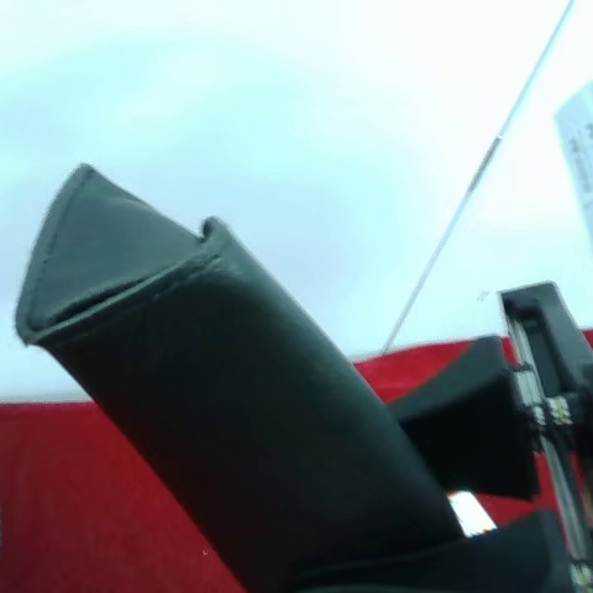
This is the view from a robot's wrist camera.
What lateral offset do the fingertips have to make up to be aligned with the long matte black wedge-shaped case at (242,408)? -> The horizontal offset in the image from the tool tip to the long matte black wedge-shaped case at (242,408) is 0.5 inches left.
Does the TCP fall short of the long matte black wedge-shaped case at (242,408) after 1 inch along its heading? -> Yes
